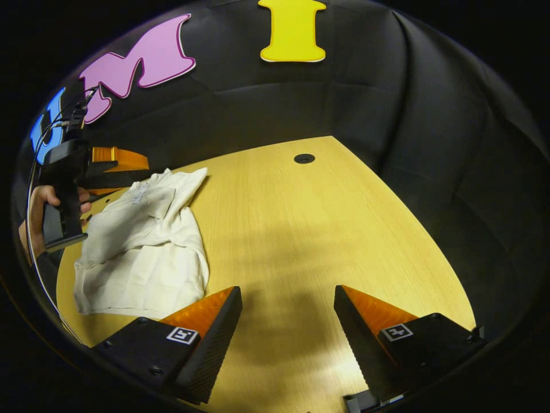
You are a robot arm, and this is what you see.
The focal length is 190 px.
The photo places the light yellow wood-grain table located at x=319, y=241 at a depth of 0.27m.
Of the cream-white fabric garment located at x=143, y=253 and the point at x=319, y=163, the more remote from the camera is the point at x=319, y=163.
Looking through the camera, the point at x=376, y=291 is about 0.19m away.
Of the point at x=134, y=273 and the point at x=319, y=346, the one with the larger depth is the point at x=134, y=273.
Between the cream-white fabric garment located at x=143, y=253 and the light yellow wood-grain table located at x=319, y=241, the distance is 0.32m.
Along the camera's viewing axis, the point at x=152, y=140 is 0.43m out.
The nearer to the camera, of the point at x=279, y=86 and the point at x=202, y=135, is the point at x=279, y=86.
